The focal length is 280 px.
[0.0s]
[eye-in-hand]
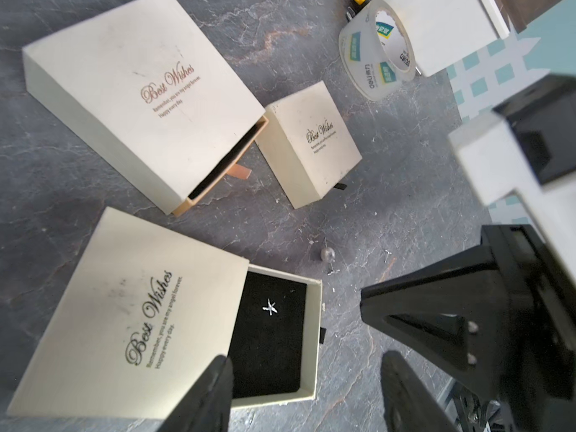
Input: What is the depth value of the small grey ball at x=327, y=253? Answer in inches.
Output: 10.0 inches.
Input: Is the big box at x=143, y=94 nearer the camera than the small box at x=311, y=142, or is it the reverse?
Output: The big box.
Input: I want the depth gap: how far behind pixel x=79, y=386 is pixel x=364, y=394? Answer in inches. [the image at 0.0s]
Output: 5.5 inches.
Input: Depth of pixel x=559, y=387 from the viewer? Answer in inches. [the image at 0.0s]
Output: 4.3 inches.
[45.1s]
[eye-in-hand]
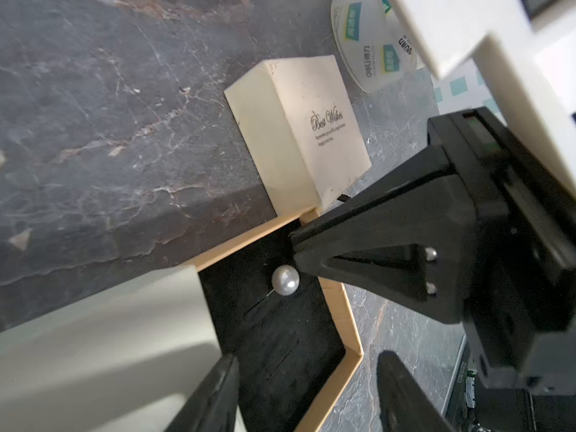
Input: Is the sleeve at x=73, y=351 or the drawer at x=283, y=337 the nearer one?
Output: The sleeve.
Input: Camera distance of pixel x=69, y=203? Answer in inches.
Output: 4.1 inches.
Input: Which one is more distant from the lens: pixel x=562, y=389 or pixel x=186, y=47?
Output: Pixel x=186, y=47.
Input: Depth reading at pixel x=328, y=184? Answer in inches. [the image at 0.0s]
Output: 9.2 inches.
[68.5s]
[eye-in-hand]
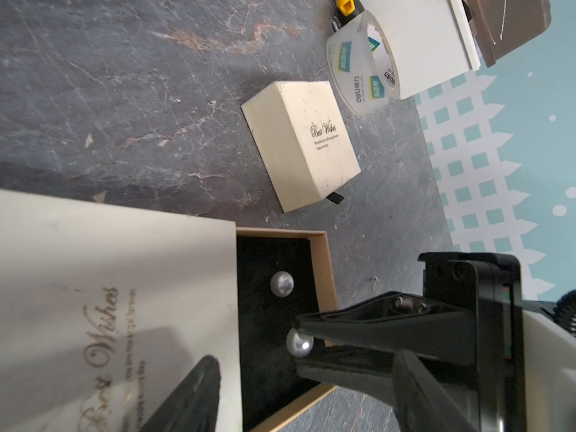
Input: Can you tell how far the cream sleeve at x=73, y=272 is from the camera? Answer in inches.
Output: 3.4 inches.
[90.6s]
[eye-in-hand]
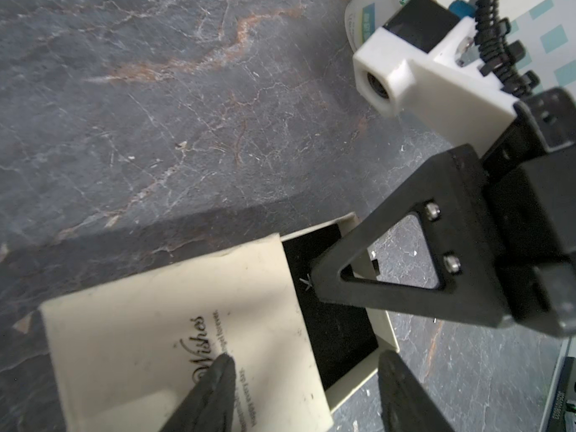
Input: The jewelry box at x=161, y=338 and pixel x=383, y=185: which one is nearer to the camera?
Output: The jewelry box at x=161, y=338.
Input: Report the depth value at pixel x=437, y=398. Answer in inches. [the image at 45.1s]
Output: 12.5 inches.
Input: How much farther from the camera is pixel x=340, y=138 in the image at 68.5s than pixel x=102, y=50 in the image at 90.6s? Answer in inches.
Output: 3.7 inches.
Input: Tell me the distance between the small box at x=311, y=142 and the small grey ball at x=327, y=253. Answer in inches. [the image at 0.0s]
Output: 3.7 inches.
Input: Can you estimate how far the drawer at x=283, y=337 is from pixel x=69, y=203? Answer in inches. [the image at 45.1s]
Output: 4.0 inches.
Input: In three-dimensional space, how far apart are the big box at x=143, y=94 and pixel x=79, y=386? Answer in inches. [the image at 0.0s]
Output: 5.2 inches.
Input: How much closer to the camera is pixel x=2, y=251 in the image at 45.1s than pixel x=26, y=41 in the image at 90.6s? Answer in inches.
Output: 1.3 inches.
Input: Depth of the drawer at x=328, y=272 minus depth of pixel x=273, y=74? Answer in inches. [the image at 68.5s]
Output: -2.1 inches.
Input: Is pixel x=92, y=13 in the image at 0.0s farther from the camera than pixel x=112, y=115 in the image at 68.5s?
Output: Yes.
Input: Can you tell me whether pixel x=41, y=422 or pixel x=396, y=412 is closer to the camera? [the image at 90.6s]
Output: Pixel x=396, y=412.
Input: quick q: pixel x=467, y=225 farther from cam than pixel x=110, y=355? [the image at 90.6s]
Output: Yes.
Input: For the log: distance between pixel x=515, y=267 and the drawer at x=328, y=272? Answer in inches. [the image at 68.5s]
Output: 4.0 inches.
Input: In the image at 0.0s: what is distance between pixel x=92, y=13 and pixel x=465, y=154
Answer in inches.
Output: 9.1 inches.
